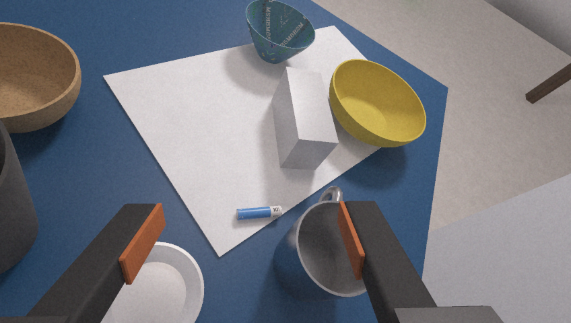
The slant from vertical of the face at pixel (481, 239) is 0°.
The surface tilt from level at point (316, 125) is 0°.
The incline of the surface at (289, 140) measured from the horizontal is 90°.
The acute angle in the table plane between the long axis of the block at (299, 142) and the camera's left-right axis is 82°.
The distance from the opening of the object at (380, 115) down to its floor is 4.4cm.
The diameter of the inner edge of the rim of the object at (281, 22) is 9.3cm.
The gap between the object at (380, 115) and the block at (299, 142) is 2.1cm.
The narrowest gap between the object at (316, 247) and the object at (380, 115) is 9.5cm.
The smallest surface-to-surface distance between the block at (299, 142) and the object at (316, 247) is 4.1cm.
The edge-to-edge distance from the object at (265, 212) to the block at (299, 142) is 4.8cm.
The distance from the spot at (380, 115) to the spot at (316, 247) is 23.5cm.
